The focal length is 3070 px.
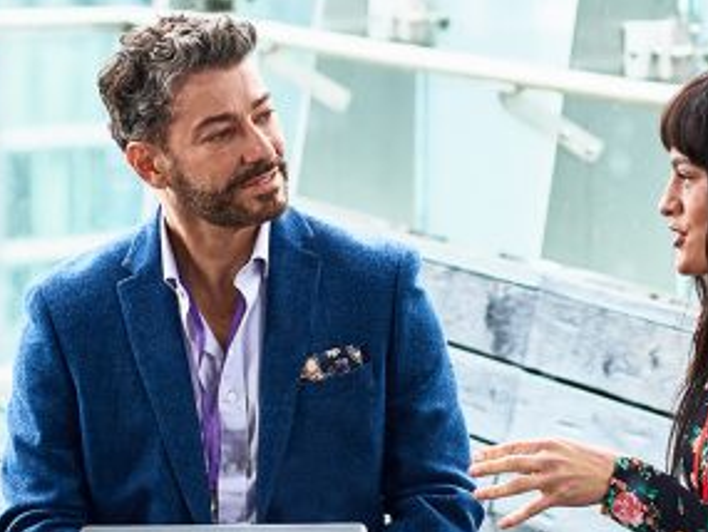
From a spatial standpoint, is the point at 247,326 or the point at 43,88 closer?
the point at 247,326

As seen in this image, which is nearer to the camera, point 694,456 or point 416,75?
point 694,456

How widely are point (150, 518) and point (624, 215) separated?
2.14 m

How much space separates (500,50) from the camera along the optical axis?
5.93 meters

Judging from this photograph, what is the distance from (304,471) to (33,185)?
4328 mm

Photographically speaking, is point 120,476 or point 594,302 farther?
point 594,302

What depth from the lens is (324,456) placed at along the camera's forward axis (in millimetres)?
3321

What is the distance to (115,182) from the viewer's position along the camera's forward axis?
7673 mm

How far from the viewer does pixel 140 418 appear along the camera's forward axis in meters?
3.31

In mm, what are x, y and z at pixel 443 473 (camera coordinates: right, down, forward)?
(97, 225, 3350)

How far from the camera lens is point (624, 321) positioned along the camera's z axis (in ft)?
15.8

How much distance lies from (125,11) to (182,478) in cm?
429

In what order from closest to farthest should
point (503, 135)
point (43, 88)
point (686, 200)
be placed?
1. point (686, 200)
2. point (503, 135)
3. point (43, 88)

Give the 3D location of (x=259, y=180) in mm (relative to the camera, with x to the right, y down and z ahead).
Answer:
(-101, -92, 3278)

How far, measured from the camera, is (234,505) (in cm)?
336

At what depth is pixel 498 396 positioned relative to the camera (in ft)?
17.0

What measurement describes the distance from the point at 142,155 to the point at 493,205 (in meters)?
2.57

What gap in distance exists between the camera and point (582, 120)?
553 centimetres

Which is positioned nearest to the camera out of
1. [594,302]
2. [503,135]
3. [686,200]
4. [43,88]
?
[686,200]

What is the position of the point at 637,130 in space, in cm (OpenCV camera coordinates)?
(49, -23, 533)

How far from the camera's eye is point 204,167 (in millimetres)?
3274

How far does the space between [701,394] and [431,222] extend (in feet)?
10.2

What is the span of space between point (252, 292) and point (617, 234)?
2063mm
